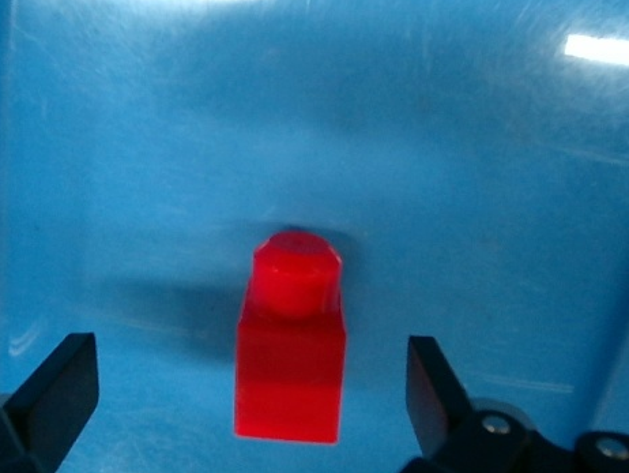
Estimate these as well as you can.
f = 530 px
What would it take, sideways and vertically, for the arm to point at the red block? Use a full sentence. -> The lateral and vertical move bringing the gripper in line with the red block is 0.5 inches right and 0.7 inches up.
How much distance separates the camera from the red block? Use a full sentence. -> The red block has a depth from the camera of 6.1 inches.
